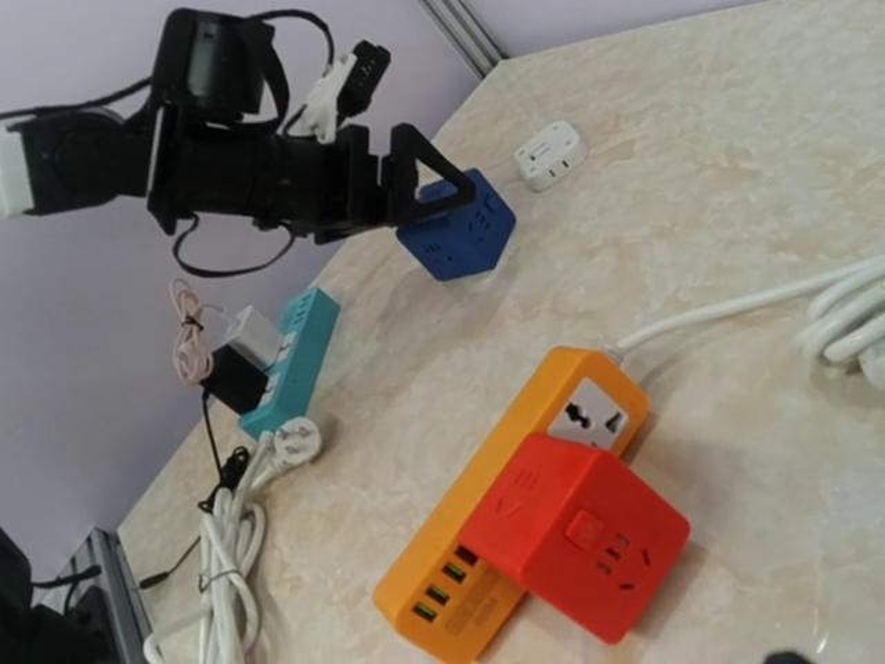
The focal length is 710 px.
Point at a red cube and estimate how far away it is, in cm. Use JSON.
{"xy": [567, 522], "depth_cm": 24.9}
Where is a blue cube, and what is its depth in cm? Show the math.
Pixel: (459, 242)
Edge pixels: (424, 267), (502, 201)
Size in the image = sqrt((502 - 424)^2 + (267 - 201)^2) = 102 px
Real size: about 8.0 cm
Distance = focal length * real size / size in the image = 710 * 8.0 / 102 = 55.7 cm
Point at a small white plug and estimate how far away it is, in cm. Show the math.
Pixel: (555, 152)
Edge pixels: (522, 176), (577, 135)
Size in the image = sqrt((577 - 522)^2 + (176 - 135)^2) = 69 px
Real size: about 5.6 cm
Distance = focal length * real size / size in the image = 710 * 5.6 / 69 = 57.6 cm
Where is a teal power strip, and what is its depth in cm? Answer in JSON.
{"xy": [309, 318], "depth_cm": 63.0}
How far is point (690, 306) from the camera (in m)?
0.38
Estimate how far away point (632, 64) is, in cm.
61.0
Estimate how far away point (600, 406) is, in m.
0.32
